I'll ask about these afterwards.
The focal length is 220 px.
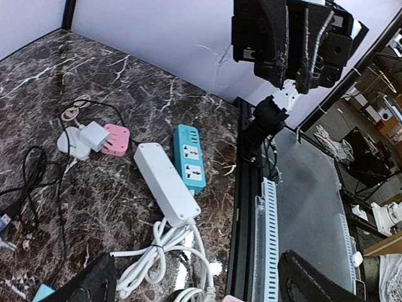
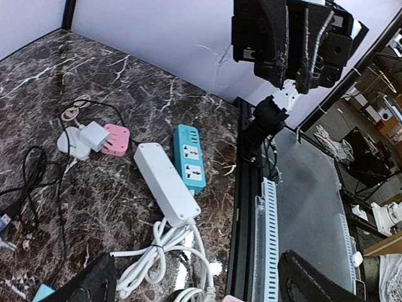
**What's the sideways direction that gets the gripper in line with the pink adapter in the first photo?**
left

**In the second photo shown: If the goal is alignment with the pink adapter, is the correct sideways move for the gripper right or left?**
left

